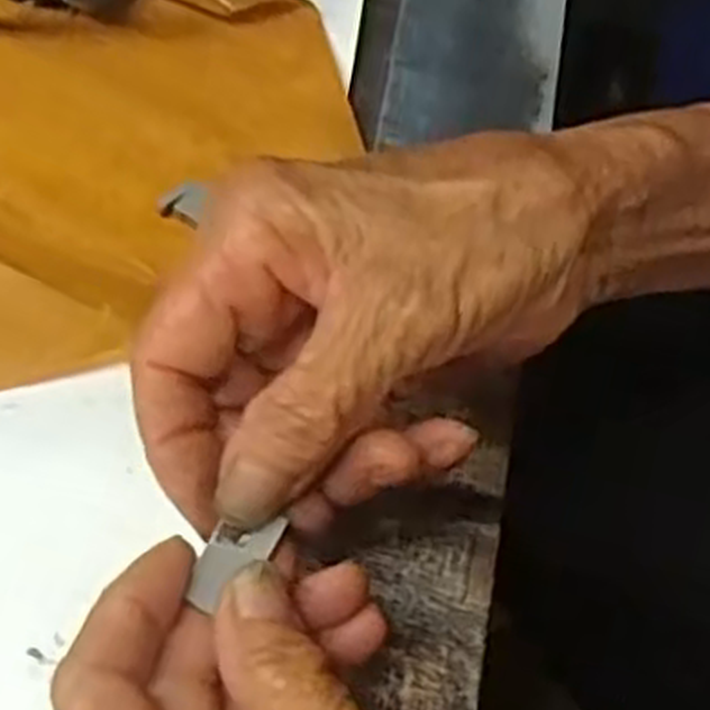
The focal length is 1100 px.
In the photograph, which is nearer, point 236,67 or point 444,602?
point 444,602

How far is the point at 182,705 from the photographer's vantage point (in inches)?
8.34

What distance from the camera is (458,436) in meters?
0.237

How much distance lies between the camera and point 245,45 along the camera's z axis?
36.7 centimetres

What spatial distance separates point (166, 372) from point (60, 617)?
7.6 centimetres

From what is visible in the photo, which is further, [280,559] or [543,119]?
[543,119]

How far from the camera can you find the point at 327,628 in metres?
0.237

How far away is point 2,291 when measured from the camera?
1.028 ft

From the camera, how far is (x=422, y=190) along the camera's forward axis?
230mm

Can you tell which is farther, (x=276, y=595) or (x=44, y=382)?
(x=44, y=382)

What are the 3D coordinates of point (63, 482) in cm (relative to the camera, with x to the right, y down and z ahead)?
(-7.8, 3.4, 28.8)

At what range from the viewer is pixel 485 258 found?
225 mm

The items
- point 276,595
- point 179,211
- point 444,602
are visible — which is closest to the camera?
point 276,595

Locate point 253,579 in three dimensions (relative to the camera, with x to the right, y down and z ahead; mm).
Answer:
(-21, 46, 221)

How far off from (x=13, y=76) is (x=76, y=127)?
0.031 meters

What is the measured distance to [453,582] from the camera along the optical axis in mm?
280

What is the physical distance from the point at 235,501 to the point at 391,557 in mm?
66

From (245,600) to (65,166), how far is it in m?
0.180

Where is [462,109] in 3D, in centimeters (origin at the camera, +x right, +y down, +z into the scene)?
(3.2, -7.5, 35.2)

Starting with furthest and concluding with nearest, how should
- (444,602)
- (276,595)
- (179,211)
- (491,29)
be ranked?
(491,29)
(179,211)
(444,602)
(276,595)

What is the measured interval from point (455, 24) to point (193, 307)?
0.573ft

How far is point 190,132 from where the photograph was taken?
0.353 metres

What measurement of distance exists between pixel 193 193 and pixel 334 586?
145mm
